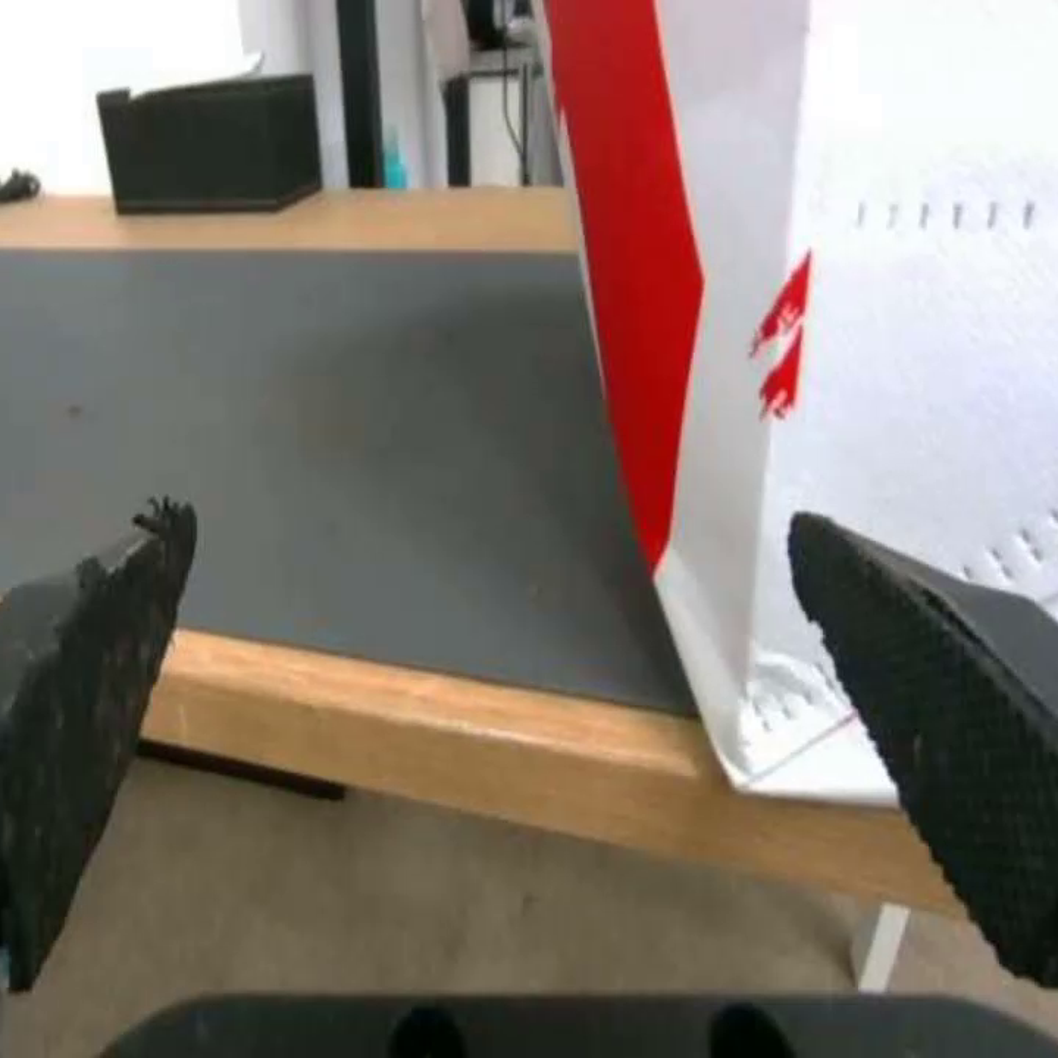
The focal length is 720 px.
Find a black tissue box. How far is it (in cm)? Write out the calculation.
Position in the image: (227, 144)
Edge pixels: (108, 157), (317, 139)
Size in pixels = √((317 - 108)² + (157 - 139)²) = 210 px
Physical size ≈ 22.9 cm
Depth = focal length · physical size / size in pixels = 720 · 22.9 / 210 = 78.5 cm
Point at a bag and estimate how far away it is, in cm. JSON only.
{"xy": [858, 215], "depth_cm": 17.8}
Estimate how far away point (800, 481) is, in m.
0.189
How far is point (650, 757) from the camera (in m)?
0.204
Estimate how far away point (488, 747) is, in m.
0.215
